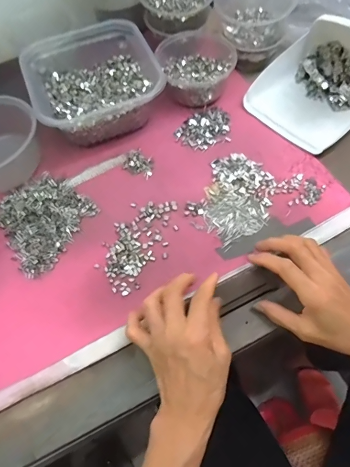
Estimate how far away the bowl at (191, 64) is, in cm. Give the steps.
Edge pixels: (154, 54), (237, 54)
True size ≈ 12.5 cm
Size in pixels = 237 - 154 = 83 px
Focal length ≈ 360 px
Distance from the camera = focal length * true size / size in pixels = 360 * 12.5 / 83 = 54.2 cm
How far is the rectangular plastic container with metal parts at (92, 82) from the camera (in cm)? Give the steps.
Edge pixels: (31, 104), (158, 62)
True size ≈ 19.3 cm
Size in pixels = sqrt((158 - 31)^2 + (104 - 62)^2) = 134 px
Distance from the camera = focal length * true size / size in pixels = 360 * 19.3 / 134 = 51.9 cm
